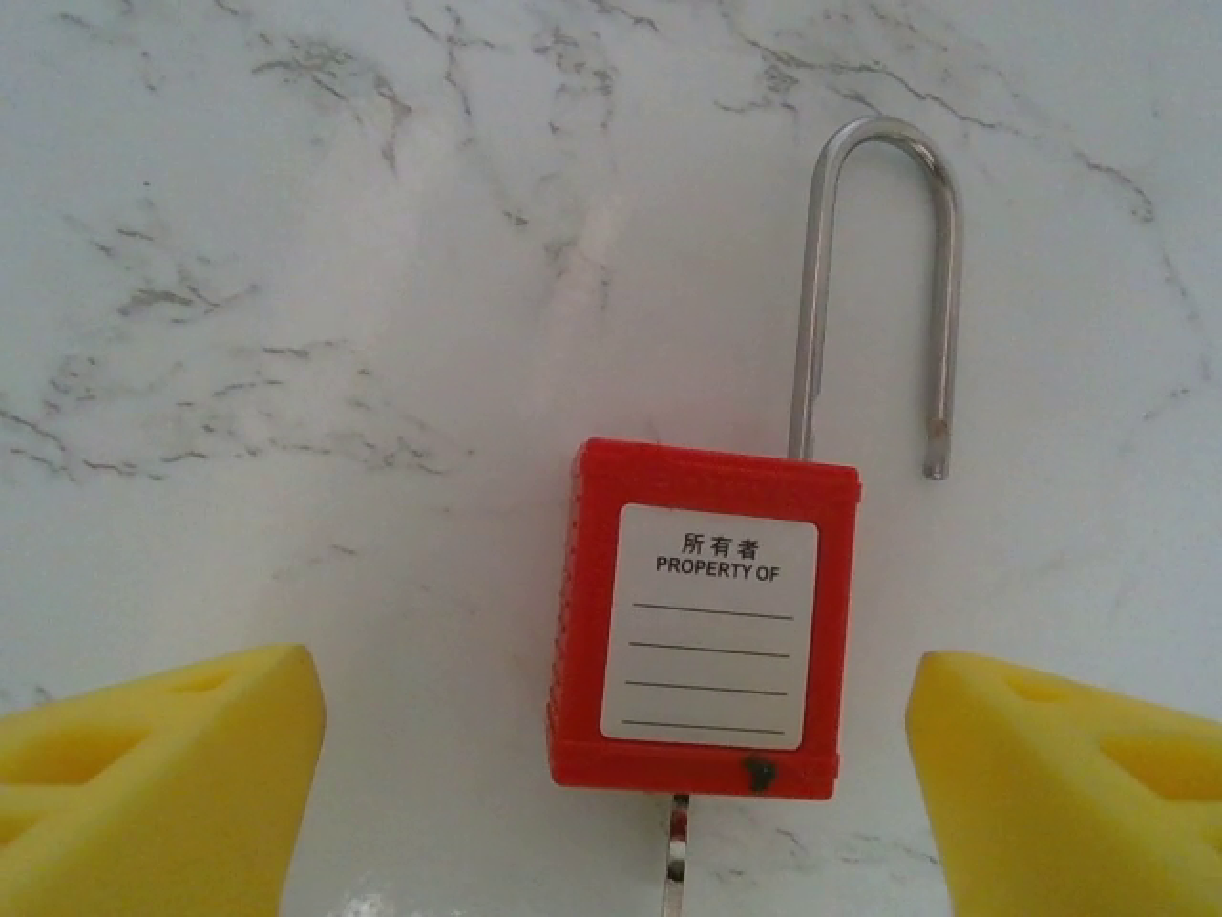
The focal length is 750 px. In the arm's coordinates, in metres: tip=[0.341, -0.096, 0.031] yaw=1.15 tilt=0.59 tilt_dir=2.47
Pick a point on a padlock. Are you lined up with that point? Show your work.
Padlock: at (697, 673)
Where the gripper would land: (614, 686)
Error right in the image ≈ 0.011 m
Error up in the image ≈ 0.002 m
Image right, in the arm's axes = (cos(yaw), sin(yaw)) = (cos(1.15), sin(1.15)) = (0.408, 0.913)
Image up, in the arm's axes = (-sin(yaw), cos(yaw)) = (-0.913, 0.408)
Move = error right × image right + error up × image up = 0.011 × (0.408, 0.913) + 0.002 × (-0.913, 0.408) = (0.003, 0.011) m
Goal = tip + move = (0.341, -0.096) + (0.003, 0.011) = (0.344, -0.085) m
Length of the move = √(0.003² + 0.011²) = 0.011 m
Lined up (within 0.02 m)? 0.011 < 0.02, so yes
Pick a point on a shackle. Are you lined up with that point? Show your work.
Shackle: at (892, 132)
Where the gripper would land: (614, 686)
Error right in the image ≈ 0.050 m
Error up in the image ≈ 0.086 m
Image right, in the arm's axes = (cos(yaw), sin(yaw)) = (cos(1.15), sin(1.15)) = (0.408, 0.913)
Image up, in the arm's axes = (-sin(yaw), cos(yaw)) = (-0.913, 0.408)
Move = error right × image right + error up × image up = 0.050 × (0.408, 0.913) + 0.086 × (-0.913, 0.408) = (-0.058, 0.081) m
Goal = tip + move = (0.341, -0.096) + (-0.058, 0.081) = (0.283, -0.015) m
Length of the move = √((-0.058)² + 0.081²) = 0.100 m
Lined up (within 0.02 m)? 0.100 ≥ 0.02, so no
